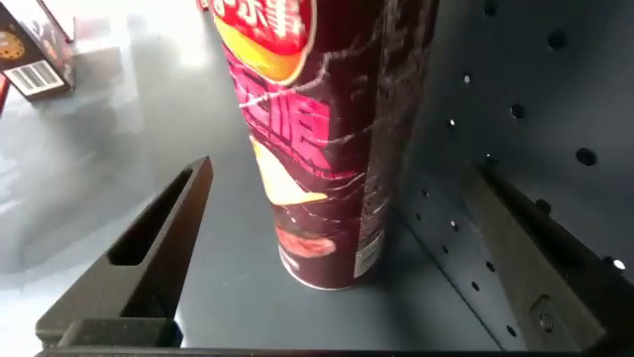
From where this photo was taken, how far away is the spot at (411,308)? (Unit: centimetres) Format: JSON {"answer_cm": 19.5}
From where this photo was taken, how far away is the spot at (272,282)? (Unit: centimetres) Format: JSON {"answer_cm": 21.0}
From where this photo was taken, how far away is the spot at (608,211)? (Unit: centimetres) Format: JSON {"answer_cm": 9.9}
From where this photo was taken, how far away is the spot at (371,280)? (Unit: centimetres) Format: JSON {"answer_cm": 20.8}
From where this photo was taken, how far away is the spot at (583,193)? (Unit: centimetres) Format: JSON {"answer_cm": 10.3}
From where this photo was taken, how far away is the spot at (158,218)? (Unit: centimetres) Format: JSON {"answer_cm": 9.3}
